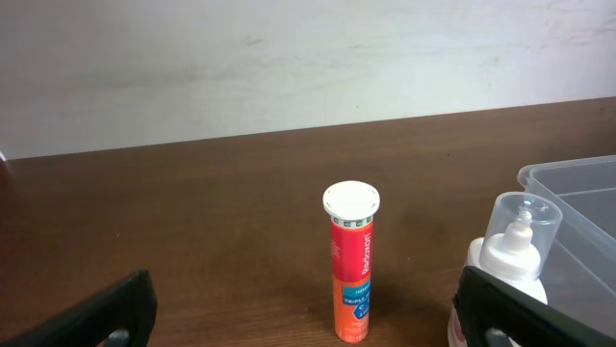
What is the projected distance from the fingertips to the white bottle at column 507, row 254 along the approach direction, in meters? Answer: 0.076 meters forward.
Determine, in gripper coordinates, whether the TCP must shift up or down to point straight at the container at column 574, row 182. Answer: In the gripper's frame, pointing straight at the container at column 574, row 182 requires the gripper to move down.
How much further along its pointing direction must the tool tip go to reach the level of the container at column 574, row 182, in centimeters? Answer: Looks like 16.6 centimeters.
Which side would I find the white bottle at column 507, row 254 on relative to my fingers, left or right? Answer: Right, as far as I can tell.
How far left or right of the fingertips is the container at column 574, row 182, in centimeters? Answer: Best guess: 22.8 centimeters to the right.
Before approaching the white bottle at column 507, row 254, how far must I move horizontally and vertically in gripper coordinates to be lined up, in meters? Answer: Move the gripper 0.120 meters to the right and 0.054 meters down.
